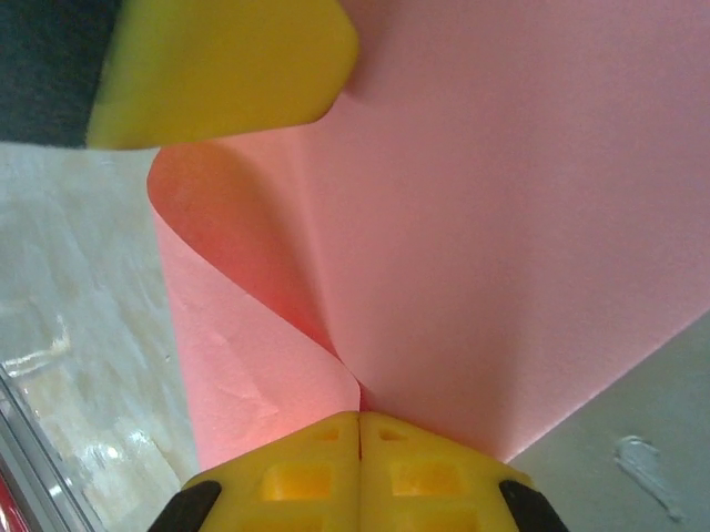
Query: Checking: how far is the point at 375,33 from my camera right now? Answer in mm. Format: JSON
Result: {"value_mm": 75}
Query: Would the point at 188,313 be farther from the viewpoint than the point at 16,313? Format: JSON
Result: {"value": false}
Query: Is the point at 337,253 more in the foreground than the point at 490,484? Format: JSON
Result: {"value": false}
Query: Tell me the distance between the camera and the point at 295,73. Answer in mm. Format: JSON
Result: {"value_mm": 62}
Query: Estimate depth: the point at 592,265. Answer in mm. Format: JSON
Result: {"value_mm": 63}
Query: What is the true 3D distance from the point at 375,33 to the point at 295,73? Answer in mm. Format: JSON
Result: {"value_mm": 23}
